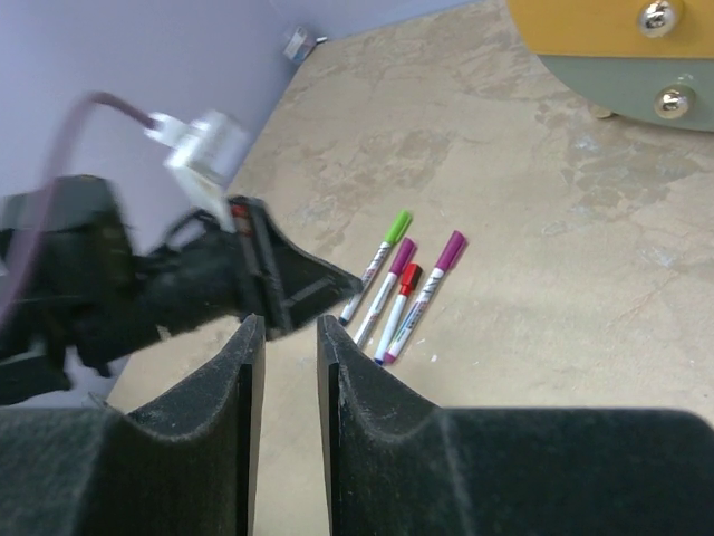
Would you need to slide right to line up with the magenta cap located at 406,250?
Yes
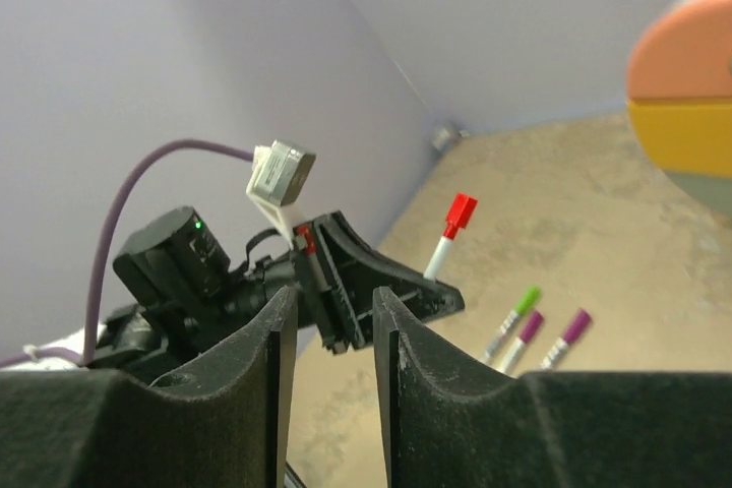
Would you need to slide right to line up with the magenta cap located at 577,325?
Yes
